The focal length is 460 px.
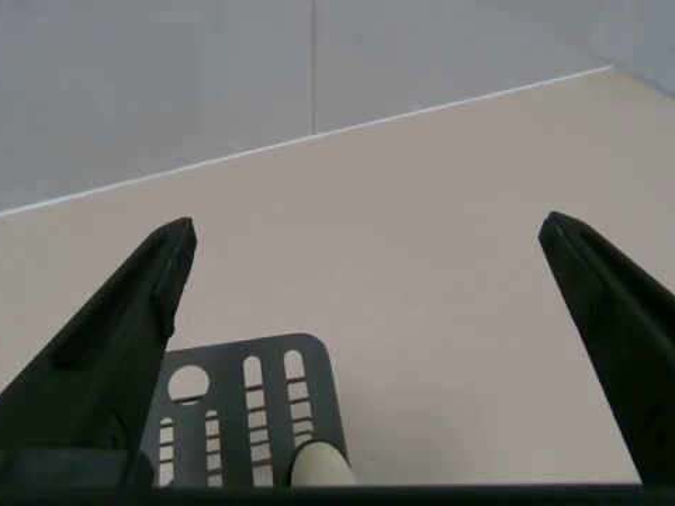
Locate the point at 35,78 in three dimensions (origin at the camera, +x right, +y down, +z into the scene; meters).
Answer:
(-0.275, -0.159, 0.413)

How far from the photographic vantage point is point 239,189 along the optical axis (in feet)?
1.713

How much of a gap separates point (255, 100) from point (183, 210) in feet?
0.525

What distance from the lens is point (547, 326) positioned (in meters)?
0.393

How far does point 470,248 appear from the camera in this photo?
0.468 meters

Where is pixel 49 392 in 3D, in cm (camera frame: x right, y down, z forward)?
(-4.6, 2.2, 7.2)

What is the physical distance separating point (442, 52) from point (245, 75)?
280 mm

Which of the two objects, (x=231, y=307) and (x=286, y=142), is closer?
(x=231, y=307)

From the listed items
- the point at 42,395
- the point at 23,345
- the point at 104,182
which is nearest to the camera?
the point at 42,395

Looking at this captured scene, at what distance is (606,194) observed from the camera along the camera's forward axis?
1.785ft

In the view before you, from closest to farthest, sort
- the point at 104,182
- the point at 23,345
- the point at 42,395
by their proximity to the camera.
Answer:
1. the point at 42,395
2. the point at 23,345
3. the point at 104,182

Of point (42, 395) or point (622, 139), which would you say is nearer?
point (42, 395)

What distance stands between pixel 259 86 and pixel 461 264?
309 mm

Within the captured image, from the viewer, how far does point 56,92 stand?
16.91 inches

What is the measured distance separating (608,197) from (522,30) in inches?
11.20

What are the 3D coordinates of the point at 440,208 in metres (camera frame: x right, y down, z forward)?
(0.115, -0.050, 0.511)

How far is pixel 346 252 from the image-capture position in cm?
45.9

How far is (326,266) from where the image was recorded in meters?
0.444

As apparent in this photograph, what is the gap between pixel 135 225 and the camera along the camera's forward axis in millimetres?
471

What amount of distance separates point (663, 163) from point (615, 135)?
74mm

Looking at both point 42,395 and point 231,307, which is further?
point 231,307

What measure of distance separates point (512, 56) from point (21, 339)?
27.83 inches

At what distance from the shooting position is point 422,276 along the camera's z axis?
1.421 ft
